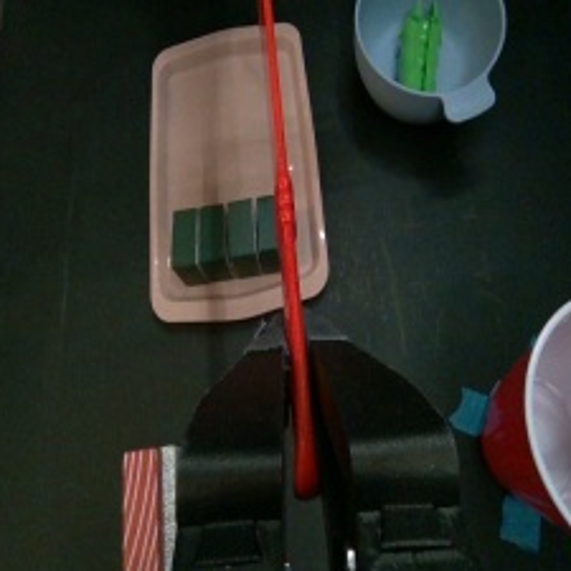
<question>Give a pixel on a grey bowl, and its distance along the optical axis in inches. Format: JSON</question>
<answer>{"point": [432, 29], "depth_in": 14.3}</answer>
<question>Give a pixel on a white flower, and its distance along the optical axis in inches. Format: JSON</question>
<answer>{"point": null, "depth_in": null}</answer>
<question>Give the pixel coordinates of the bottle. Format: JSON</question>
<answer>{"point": null}</answer>
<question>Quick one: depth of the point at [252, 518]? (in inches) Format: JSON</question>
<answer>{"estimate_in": 2.8}</answer>
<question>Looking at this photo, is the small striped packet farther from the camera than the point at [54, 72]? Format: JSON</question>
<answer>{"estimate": false}</answer>
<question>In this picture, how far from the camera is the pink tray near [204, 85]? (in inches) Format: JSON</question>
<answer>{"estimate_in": 15.5}</answer>
